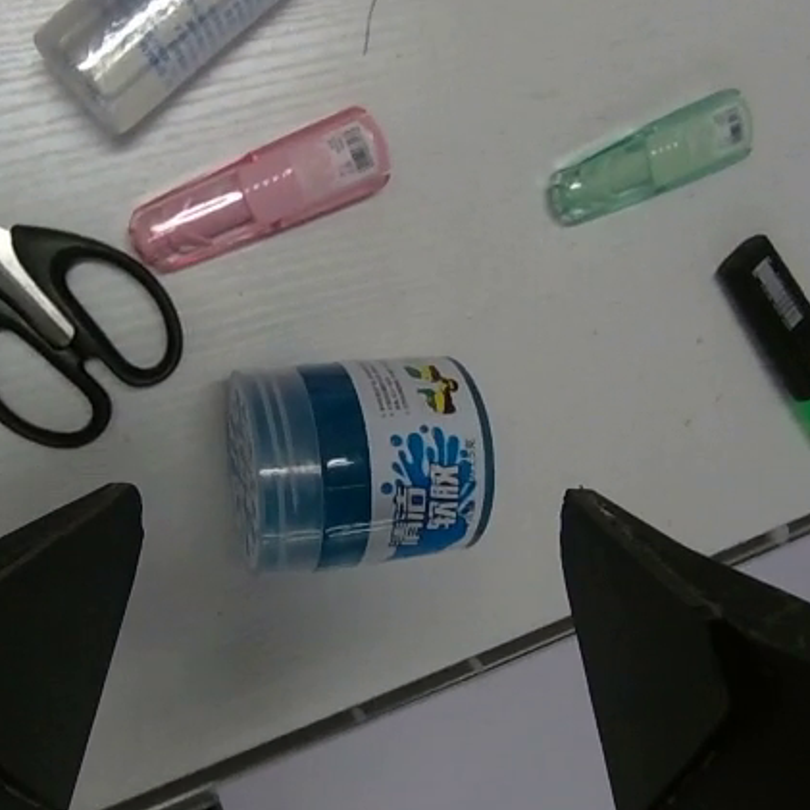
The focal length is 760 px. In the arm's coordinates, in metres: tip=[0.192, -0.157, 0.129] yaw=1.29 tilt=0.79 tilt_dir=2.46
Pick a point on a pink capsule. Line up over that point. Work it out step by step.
Pink capsule: at (264, 189)
Where the gripper would land: (275, 444)
Gap right in the image: about 0.009 m
Gap up in the image: about 0.071 m
Image right, in the arm's axes = (cos(yaw), sin(yaw)) = (cos(1.29), sin(1.29)) = (0.277, 0.961)
Image up, in the arm's axes = (-sin(yaw), cos(yaw)) = (-0.961, 0.277)
Move = gap right * image right + gap up * image up = 0.009 * (0.277, 0.961) + 0.071 * (-0.961, 0.277) = (-0.066, 0.028) m
Goal = tip + move = (0.192, -0.157) + (-0.066, 0.028) = (0.126, -0.129) m
Length of the move = sqrt((-0.066)^2 + 0.028^2) = 0.072 m
Lined up to begin with (within 0.02 m)? 0.072 >= 0.02, so no
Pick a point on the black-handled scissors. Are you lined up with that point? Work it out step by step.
Black-handled scissors: at (24, 297)
Where the gripper would land: (275, 444)
Gap right in the image: about -0.063 m
Gap up in the image: about 0.039 m
Image right, in the arm's axes = (cos(yaw), sin(yaw)) = (cos(1.29), sin(1.29)) = (0.277, 0.961)
Image up, in the arm's axes = (-sin(yaw), cos(yaw)) = (-0.961, 0.277)
Move = gap right * image right + gap up * image up = -0.063 * (0.277, 0.961) + 0.039 * (-0.961, 0.277) = (-0.055, -0.050) m
Goal = tip + move = (0.192, -0.157) + (-0.055, -0.050) = (0.137, -0.207) m
Length of the move = sqrt((-0.055)^2 + (-0.050)^2) = 0.074 m
Lined up (within 0.02 m)? 0.074 >= 0.02, so no
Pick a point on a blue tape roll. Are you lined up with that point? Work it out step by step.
Blue tape roll: at (360, 460)
Where the gripper would land: (275, 444)
Gap right in the image: about 0.024 m
Gap up in the image: about -0.006 m
Image right, in the arm's axes = (cos(yaw), sin(yaw)) = (cos(1.29), sin(1.29)) = (0.277, 0.961)
Image up, in the arm's axes = (-sin(yaw), cos(yaw)) = (-0.961, 0.277)
Move = gap right * image right + gap up * image up = 0.024 * (0.277, 0.961) + (-0.006) * (-0.961, 0.277) = (0.012, 0.021) m
Goal = tip + move = (0.192, -0.157) + (0.012, 0.021) = (0.204, -0.136) m
Length of the move = sqrt(0.012^2 + 0.021^2) = 0.024 m
Lined up (within 0.02 m)? 0.024 >= 0.02, so no
